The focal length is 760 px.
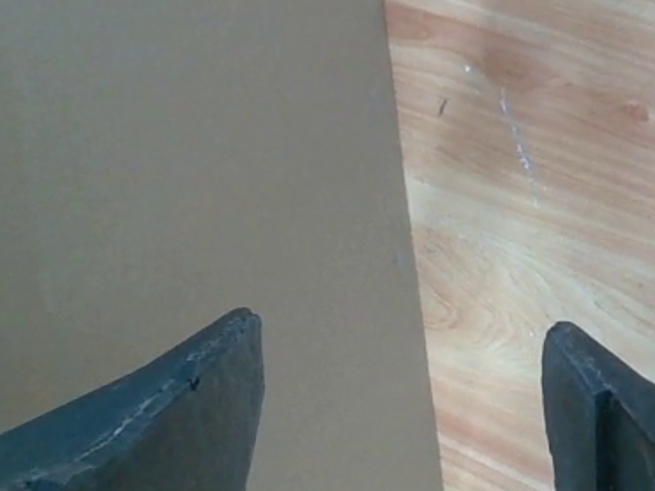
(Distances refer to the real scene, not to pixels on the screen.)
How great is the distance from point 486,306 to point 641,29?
114 millimetres

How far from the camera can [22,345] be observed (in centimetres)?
16.3

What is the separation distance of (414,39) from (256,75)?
0.083 meters

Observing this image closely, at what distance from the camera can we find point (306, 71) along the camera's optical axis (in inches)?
9.76

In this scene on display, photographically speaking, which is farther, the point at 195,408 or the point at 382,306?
the point at 382,306

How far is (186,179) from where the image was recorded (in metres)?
0.203

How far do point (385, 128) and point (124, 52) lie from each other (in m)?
0.121

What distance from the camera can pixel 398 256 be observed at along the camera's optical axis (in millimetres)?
288

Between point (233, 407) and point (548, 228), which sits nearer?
point (233, 407)

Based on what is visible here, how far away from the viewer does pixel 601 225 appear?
257 millimetres

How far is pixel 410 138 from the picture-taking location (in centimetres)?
29.2

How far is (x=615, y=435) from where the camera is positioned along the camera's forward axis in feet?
0.274

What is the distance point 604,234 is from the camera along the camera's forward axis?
0.257m

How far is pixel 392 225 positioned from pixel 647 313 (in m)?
0.098

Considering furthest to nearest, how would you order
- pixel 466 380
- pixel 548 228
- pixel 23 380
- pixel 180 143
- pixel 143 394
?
pixel 466 380 → pixel 548 228 → pixel 180 143 → pixel 23 380 → pixel 143 394

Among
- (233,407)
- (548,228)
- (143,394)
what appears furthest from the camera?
(548,228)

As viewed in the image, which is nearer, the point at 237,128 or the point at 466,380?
the point at 237,128

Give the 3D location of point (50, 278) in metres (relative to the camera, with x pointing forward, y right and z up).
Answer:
(0.168, -0.057, -0.007)

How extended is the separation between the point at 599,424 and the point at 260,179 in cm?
15.3

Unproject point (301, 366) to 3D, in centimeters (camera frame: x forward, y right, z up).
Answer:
(23.7, -0.7, -3.7)

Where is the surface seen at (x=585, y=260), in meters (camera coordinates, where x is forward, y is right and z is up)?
(0.262, 0.093, -0.005)

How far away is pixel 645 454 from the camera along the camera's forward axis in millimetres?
75

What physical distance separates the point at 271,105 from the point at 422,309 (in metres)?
0.109
